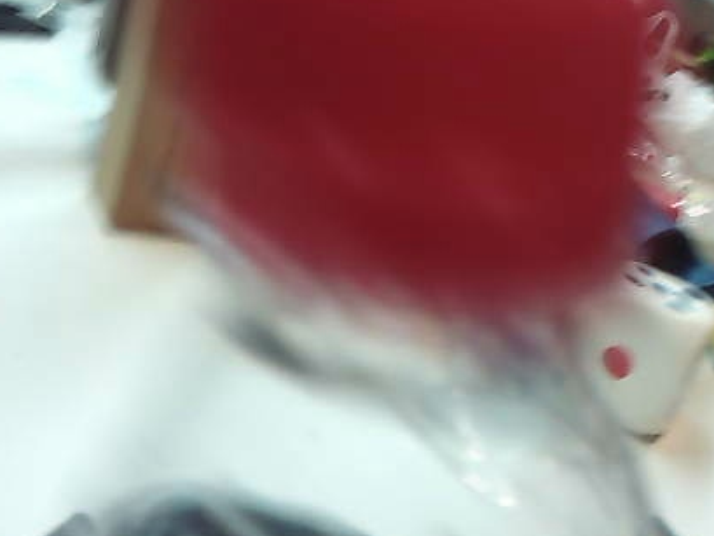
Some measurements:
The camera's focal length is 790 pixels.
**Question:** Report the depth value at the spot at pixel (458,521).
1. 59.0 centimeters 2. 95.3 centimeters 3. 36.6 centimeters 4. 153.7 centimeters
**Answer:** 3

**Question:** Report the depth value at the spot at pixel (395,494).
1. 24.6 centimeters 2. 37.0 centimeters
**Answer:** 2

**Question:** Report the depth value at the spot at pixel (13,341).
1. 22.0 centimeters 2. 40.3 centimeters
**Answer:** 2

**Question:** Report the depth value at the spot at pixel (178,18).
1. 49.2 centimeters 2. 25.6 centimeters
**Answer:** 1

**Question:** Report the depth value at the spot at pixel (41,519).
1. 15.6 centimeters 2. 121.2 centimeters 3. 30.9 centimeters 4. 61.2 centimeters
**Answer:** 3

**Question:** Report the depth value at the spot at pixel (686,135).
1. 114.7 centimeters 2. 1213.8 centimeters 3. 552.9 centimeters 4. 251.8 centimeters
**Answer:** 1

